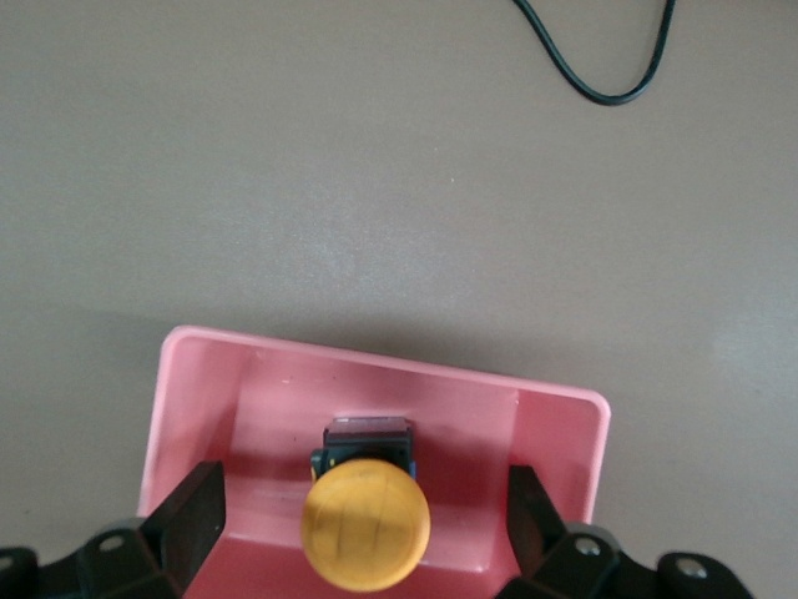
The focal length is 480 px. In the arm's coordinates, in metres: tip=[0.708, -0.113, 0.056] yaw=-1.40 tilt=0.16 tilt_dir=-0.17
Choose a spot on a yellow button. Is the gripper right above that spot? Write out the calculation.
Yellow button: at (367, 511)
Where the gripper would land: (370, 477)
Gap right in the picture: about 0.000 m
Gap up in the picture: about -0.002 m
Picture right, in the arm's axes = (cos(yaw), sin(yaw)) = (cos(-1.40), sin(-1.40)) = (0.170, -0.985)
Picture up, in the arm's axes = (-sin(yaw), cos(yaw)) = (0.985, 0.170)
Move = gap right * picture right + gap up * picture up = 0.000 * (0.170, -0.985) + (-0.002) * (0.985, 0.170) = (-0.002, 0.000) m
Goal = tip + move = (0.708, -0.113) + (-0.002, 0.000) = (0.706, -0.113) m
Distance to move = sqrt((-0.002)^2 + 0.000^2) = 0.002 m
Lined up (within 0.02 m)? 0.002 < 0.02, so yes
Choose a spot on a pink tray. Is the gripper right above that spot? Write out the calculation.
Pink tray: at (247, 402)
Where the gripper would land: (370, 477)
Gap right in the picture: about -0.055 m
Gap up in the picture: about 0.017 m
Picture right, in the arm's axes = (cos(yaw), sin(yaw)) = (cos(-1.40), sin(-1.40)) = (0.170, -0.985)
Picture up, in the arm's axes = (-sin(yaw), cos(yaw)) = (0.985, 0.170)
Move = gap right * picture right + gap up * picture up = -0.055 * (0.170, -0.985) + 0.017 * (0.985, 0.170) = (0.007, 0.057) m
Goal = tip + move = (0.708, -0.113) + (0.007, 0.057) = (0.715, -0.056) m
Distance to move = sqrt(0.007^2 + 0.057^2) = 0.057 m
Lined up (within 0.02 m)? 0.057 >= 0.02, so no
